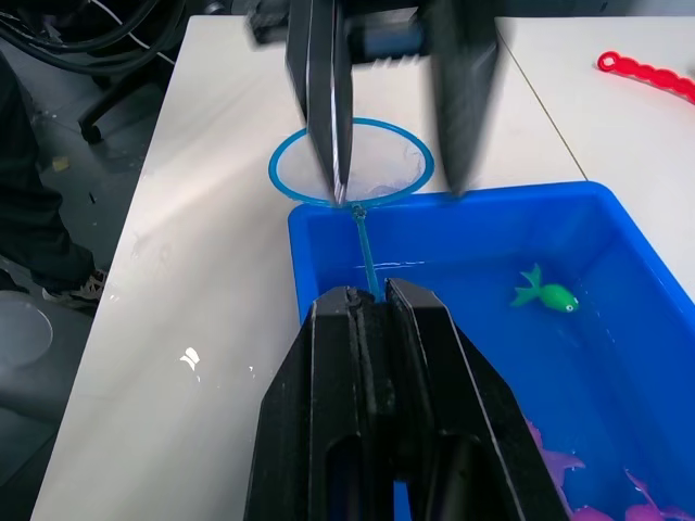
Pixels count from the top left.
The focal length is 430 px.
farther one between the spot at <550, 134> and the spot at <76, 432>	spot at <550, 134>
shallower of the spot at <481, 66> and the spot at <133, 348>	spot at <481, 66>
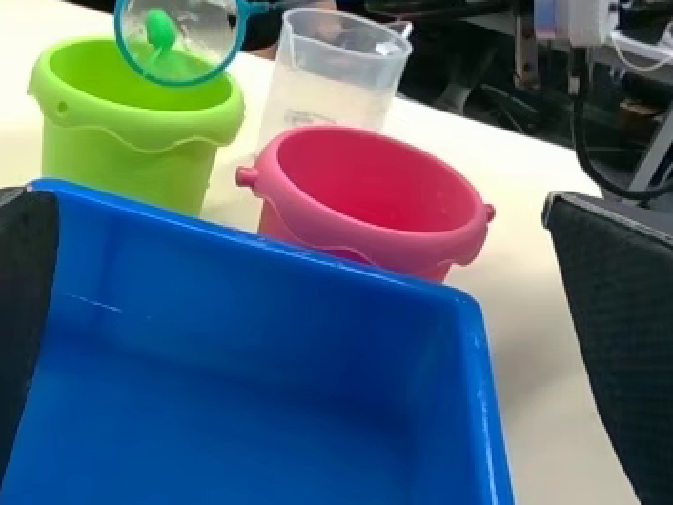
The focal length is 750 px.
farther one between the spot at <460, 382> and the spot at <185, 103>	spot at <185, 103>
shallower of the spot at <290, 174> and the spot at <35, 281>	spot at <35, 281>
